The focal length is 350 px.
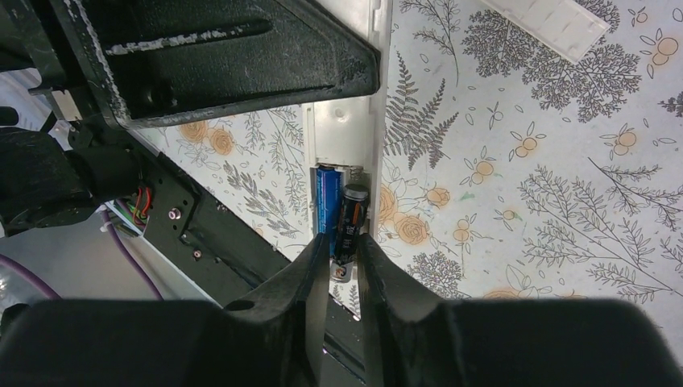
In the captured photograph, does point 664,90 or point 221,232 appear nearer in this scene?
point 664,90

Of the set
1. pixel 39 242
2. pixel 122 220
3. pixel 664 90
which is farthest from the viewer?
pixel 39 242

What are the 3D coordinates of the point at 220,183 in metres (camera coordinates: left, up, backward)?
(0.136, 0.015, -0.381)

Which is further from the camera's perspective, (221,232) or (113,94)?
(221,232)

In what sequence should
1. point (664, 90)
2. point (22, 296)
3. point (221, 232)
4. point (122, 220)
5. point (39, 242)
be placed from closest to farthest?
point (664, 90) < point (221, 232) < point (122, 220) < point (39, 242) < point (22, 296)

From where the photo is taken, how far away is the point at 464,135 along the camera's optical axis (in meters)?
0.278

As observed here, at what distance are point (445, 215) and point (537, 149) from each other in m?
0.088

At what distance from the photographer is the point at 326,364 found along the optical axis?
39.1 cm

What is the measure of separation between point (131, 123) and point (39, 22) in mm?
34

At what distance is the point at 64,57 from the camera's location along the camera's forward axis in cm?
10.3

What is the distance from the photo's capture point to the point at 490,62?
10.14 inches

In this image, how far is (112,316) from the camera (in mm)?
33

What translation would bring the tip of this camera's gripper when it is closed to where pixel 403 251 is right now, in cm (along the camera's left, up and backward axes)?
(-5.6, -3.2, -17.5)

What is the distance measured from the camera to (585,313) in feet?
0.108

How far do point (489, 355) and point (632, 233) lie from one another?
0.985 ft

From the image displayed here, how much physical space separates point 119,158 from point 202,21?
34.8 centimetres

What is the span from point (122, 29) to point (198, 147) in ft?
0.961

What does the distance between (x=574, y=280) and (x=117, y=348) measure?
32.5 centimetres

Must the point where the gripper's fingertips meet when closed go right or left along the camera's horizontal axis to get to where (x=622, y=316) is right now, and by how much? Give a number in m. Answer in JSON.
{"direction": "right", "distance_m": 0.027}

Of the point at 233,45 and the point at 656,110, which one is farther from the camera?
the point at 656,110

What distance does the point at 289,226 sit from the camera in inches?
14.30

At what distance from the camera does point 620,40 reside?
0.227 metres

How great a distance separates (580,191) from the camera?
0.259m

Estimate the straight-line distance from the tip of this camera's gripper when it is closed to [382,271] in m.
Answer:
0.053

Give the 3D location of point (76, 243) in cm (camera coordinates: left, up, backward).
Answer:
(39.4, -6.7, -50.7)

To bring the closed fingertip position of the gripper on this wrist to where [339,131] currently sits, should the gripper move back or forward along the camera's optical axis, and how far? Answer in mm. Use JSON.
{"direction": "back", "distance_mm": 22}

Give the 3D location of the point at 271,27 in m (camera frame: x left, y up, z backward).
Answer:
(0.022, 0.051, -0.104)
